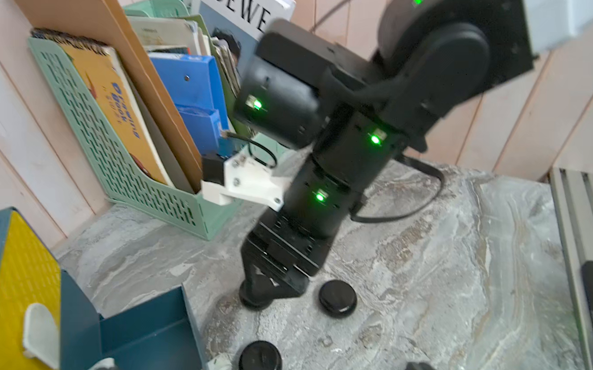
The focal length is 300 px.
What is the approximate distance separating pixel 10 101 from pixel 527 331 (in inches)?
28.93

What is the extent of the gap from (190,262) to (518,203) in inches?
20.78

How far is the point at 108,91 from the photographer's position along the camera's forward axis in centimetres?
36.1

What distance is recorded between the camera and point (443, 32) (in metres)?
0.165

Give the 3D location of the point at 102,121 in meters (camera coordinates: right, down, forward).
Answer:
(-0.285, -0.086, 0.414)

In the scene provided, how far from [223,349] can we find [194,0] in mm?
529

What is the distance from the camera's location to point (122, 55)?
0.315m

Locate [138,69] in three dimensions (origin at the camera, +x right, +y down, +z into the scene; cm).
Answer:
(-17.4, -11.8, 31.7)

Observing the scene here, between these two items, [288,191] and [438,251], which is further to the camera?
[438,251]

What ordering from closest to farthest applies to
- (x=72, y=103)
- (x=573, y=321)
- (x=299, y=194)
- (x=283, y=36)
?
1. (x=283, y=36)
2. (x=299, y=194)
3. (x=573, y=321)
4. (x=72, y=103)

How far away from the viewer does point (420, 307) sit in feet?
1.276

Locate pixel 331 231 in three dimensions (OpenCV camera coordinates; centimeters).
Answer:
(2.7, 3.8, 25.4)

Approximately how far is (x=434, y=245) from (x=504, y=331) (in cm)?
12.5

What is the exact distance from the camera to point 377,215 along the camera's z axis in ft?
1.668

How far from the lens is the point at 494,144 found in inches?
24.04

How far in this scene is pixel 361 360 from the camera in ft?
1.112

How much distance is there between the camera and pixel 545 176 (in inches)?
23.91

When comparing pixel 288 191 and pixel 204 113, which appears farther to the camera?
pixel 204 113

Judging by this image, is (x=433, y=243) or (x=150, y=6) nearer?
(x=433, y=243)

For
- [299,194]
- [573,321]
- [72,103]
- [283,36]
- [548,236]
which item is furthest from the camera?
[548,236]

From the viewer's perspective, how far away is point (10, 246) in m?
0.179

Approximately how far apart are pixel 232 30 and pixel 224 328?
1.488ft

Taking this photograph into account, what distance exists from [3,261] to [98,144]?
336mm
